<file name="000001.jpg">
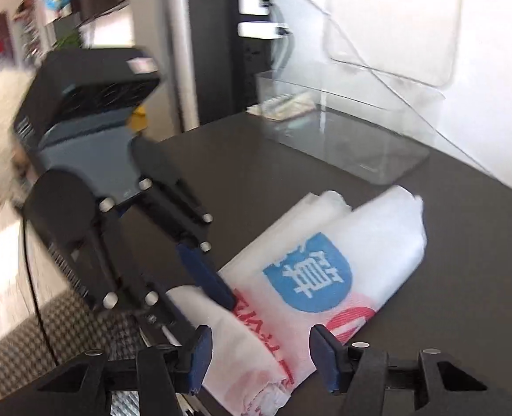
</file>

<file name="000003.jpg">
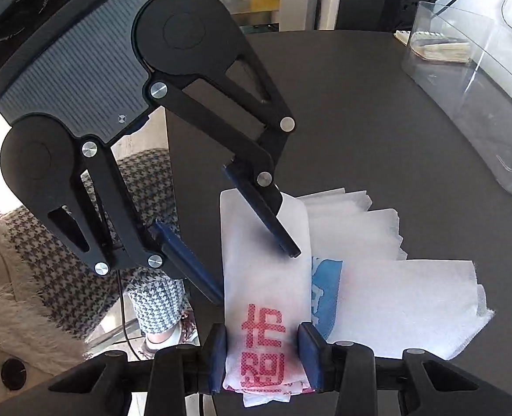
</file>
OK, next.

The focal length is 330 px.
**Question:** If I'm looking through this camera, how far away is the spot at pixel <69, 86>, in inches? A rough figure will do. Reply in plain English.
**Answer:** The depth of the spot at pixel <69, 86> is 4 inches.

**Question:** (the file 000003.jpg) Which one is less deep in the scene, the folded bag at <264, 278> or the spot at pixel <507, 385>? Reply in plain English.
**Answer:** Looking at the folded bag at <264, 278> and the spot at pixel <507, 385>, what sits nearer the lens is the folded bag at <264, 278>.

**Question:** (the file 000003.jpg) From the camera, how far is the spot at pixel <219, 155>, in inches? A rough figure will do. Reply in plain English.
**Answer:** The distance between the camera and the spot at pixel <219, 155> comes out to 12 inches.

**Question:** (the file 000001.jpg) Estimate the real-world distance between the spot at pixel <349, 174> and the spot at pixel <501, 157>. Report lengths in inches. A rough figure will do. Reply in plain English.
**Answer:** The distance separating the spot at pixel <349, 174> and the spot at pixel <501, 157> is roughly 9 inches.

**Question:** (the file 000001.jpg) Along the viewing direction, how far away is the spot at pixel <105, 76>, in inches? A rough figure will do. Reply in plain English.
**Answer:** The depth of the spot at pixel <105, 76> is 6 inches.

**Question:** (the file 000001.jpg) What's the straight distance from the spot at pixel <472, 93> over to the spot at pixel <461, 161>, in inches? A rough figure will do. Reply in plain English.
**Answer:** The spot at pixel <472, 93> and the spot at pixel <461, 161> are 4 inches apart.

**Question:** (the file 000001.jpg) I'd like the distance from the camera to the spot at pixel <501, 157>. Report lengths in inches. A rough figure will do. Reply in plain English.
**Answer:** Along the camera's viewing axis, the spot at pixel <501, 157> is 14 inches out.

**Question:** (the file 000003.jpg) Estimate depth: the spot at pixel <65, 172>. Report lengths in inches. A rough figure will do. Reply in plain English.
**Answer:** In camera coordinates, the spot at pixel <65, 172> has a depth of 5 inches.

